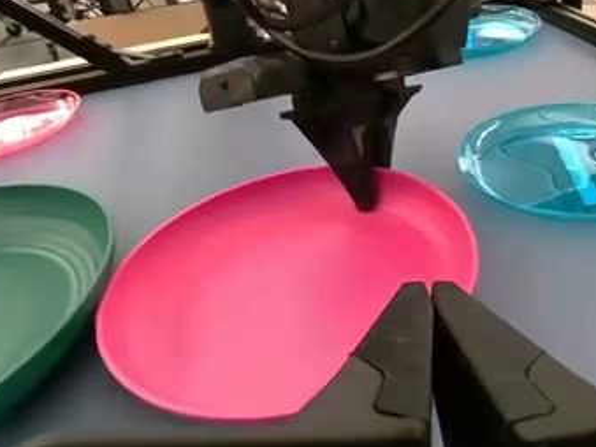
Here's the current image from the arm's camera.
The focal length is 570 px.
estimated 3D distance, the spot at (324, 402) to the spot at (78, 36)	73.3 centimeters
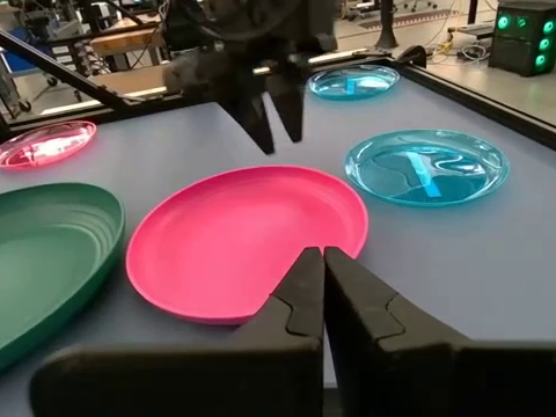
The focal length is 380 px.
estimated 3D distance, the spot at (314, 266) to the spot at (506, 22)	419.2 centimeters
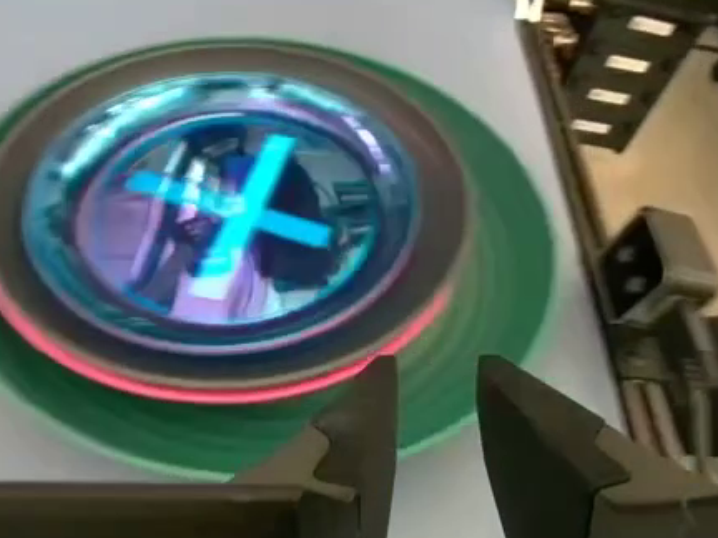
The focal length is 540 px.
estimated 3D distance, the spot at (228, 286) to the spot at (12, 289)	7.2 centimeters
